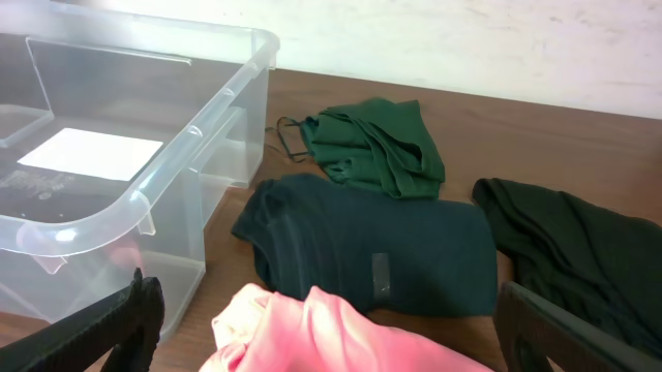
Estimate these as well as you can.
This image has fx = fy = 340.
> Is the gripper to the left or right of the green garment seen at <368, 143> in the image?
Left
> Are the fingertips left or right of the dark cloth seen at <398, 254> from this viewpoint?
Left
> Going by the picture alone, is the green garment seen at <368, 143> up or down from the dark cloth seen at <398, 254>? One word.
Up
